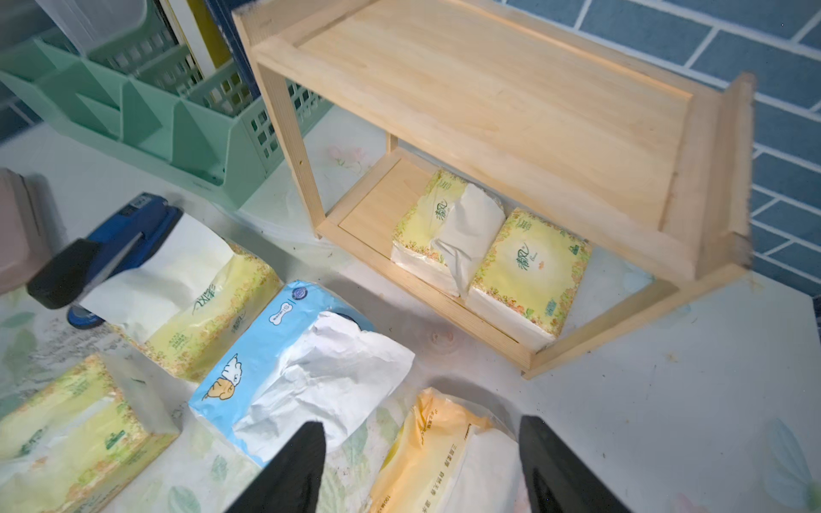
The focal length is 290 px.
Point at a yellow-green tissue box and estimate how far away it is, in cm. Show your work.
Position in the image: (526, 282)
Edges: (485, 258), (572, 302)
Size in the image = √((572 - 485)² + (302 - 258)²) = 97 px
True size ≈ 9.5 cm
Depth = focal length × true size / size in the image = 290 × 9.5 / 97 = 28.4 cm
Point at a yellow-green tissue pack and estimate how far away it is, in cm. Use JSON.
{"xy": [192, 340], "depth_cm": 27.0}
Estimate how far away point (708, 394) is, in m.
0.336
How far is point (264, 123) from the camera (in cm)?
38.6
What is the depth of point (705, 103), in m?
0.208
